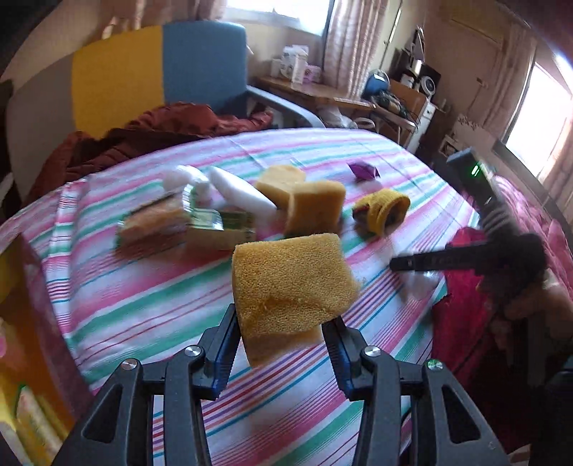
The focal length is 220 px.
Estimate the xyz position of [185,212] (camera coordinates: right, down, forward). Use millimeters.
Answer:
(-94, -37, 199)

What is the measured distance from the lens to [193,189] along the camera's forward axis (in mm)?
221

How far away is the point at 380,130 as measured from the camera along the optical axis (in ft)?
5.485

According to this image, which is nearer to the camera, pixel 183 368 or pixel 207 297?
pixel 183 368

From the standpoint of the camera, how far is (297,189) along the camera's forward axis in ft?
0.715

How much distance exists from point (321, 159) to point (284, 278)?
375mm

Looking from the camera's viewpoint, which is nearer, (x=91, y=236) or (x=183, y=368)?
(x=183, y=368)

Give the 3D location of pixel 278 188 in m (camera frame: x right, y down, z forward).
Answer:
(-0.004, -0.076, 0.260)

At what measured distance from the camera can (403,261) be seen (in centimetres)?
21.8

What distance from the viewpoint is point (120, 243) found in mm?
203

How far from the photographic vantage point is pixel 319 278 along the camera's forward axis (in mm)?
92

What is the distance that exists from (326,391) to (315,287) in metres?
0.118

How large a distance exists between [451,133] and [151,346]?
2944 millimetres

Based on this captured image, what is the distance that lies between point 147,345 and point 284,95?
110.7cm

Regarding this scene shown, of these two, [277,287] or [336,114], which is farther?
[336,114]

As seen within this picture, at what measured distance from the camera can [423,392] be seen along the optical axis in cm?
5.5

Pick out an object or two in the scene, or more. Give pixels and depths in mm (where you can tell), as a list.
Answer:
- white bottle (240, 191): 214 mm
- striped tablecloth (143, 287): 180 mm
- dark red cloth (150, 132): 370 mm
- yellow sponge (289, 279): 90 mm
- yellow box (25, 358)

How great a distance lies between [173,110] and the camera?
0.408m
